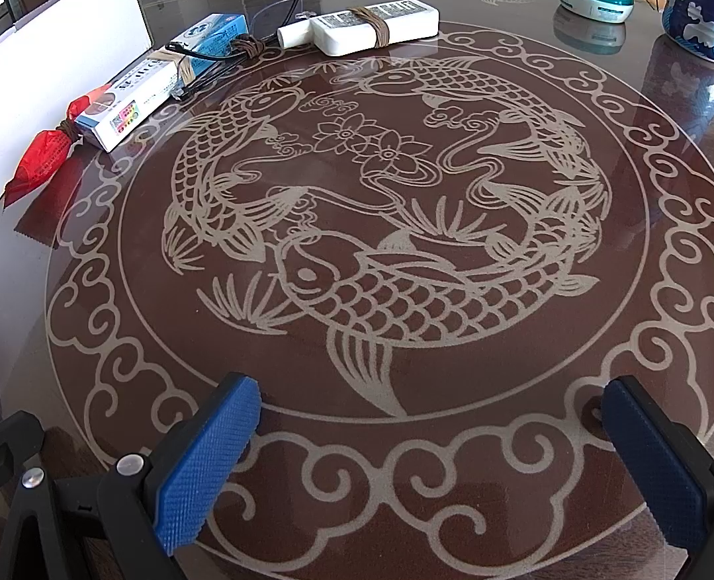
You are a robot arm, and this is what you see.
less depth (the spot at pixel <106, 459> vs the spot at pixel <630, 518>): spot at pixel <630, 518>
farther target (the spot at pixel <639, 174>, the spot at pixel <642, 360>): spot at pixel <639, 174>
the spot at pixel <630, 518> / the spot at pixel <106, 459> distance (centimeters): 17
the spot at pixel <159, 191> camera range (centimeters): 19
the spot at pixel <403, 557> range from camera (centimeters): 9
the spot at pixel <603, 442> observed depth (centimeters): 10
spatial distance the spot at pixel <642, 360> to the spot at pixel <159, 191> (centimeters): 22
